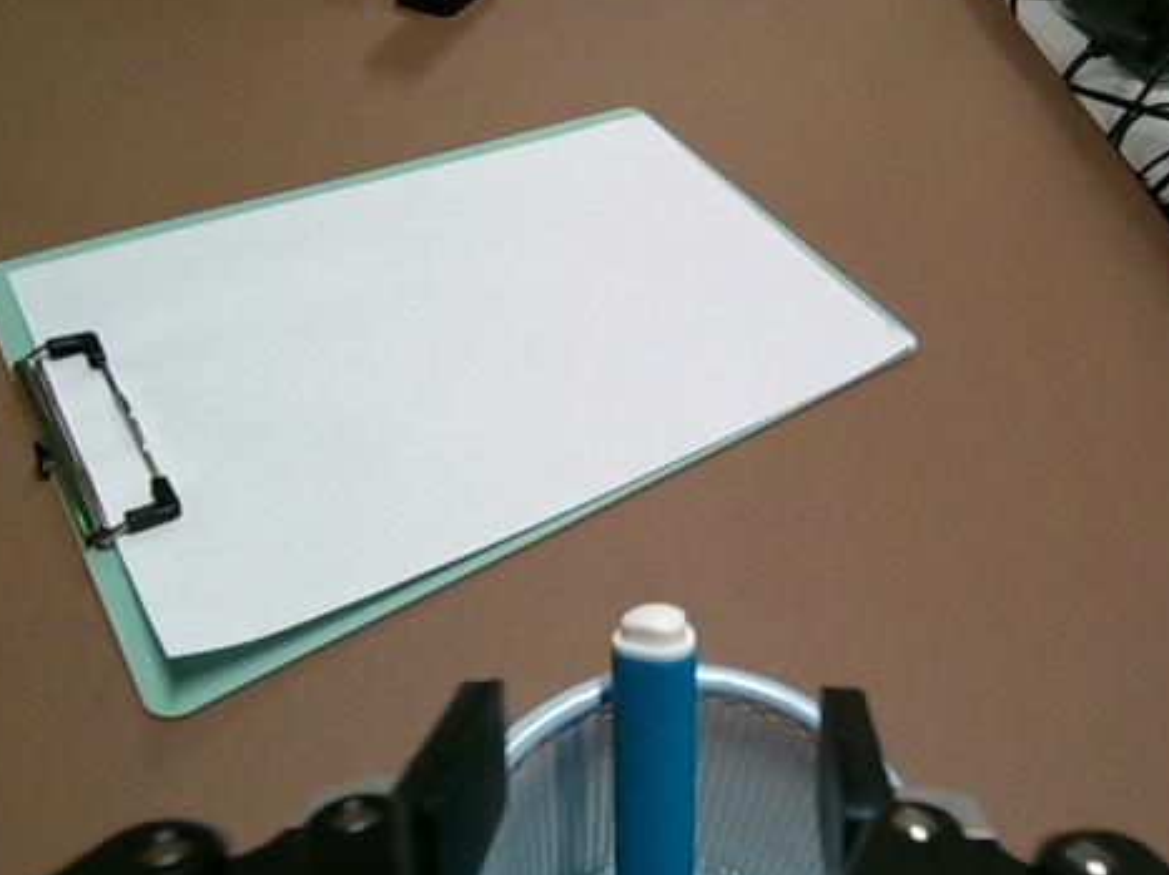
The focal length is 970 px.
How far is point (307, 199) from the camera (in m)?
0.431
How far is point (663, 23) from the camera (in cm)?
61.3
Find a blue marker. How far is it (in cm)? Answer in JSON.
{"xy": [655, 643], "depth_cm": 16.7}
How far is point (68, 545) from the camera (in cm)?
29.4
